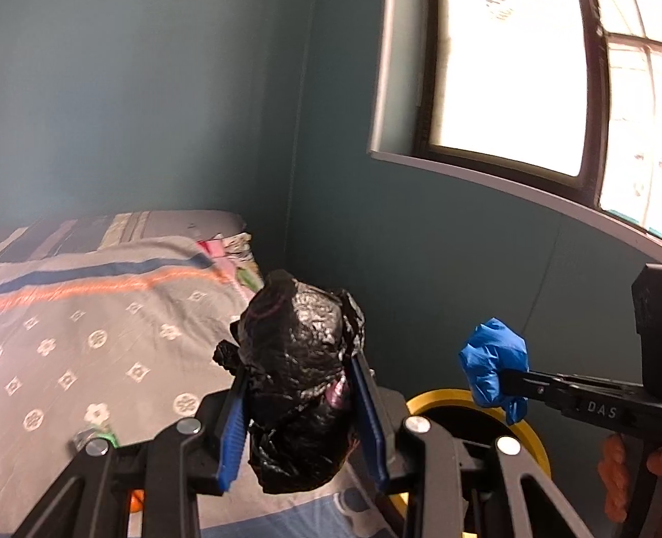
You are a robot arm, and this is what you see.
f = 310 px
Query: Which is further off, point (215, 154) or point (83, 427)?
Result: Comparing point (83, 427) and point (215, 154), the more distant object is point (215, 154).
Query: Distance from camera to point (250, 154): does it exceed 3 ft? (yes/no)
Result: Yes.
Query: Please determine how far apart point (236, 82) and point (190, 197) are.
Result: The segment joining point (236, 82) and point (190, 197) has a length of 2 ft.
Query: depth of point (236, 82)
Result: The photo places point (236, 82) at a depth of 5 ft.
Query: Compute the depth of point (190, 197) in camera coordinates.
Result: From the look of it, point (190, 197) is 5 ft from the camera.
Query: farther from camera: point (89, 367) than point (367, 428)? (yes/no)
Result: Yes.
Query: dist point (367, 428) to point (250, 154)?
Result: Going straight from point (367, 428) to point (250, 154) covers 6 ft.
